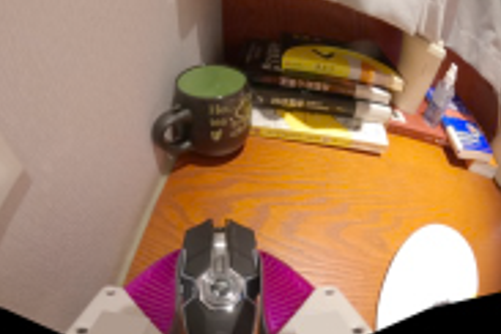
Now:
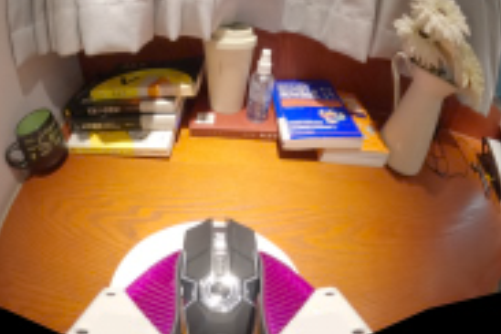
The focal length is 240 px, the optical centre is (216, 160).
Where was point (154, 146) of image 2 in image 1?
[373, 140]
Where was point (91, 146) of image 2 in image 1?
[290, 129]
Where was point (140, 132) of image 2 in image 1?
[351, 121]
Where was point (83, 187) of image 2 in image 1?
[297, 186]
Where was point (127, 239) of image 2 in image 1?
[380, 253]
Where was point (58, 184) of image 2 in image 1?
[250, 180]
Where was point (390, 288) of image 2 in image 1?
out of view
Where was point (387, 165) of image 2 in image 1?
[492, 178]
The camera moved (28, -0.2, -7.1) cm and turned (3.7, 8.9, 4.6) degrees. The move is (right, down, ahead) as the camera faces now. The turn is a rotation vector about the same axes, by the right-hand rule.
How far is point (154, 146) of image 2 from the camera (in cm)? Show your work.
Same point in image 1: (373, 140)
Lens distortion: too large to triangulate
Estimated depth ≈ 39.4 cm
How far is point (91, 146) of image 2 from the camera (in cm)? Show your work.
Same point in image 1: (290, 129)
Lens distortion: too large to triangulate
Estimated depth ≈ 39.9 cm
